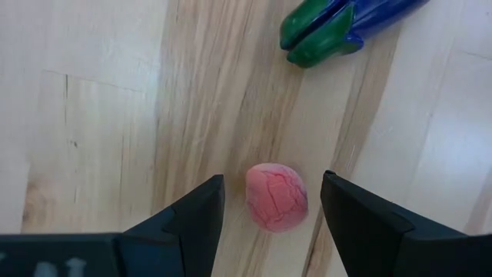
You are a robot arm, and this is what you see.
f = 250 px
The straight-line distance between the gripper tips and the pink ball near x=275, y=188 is 4 millimeters.
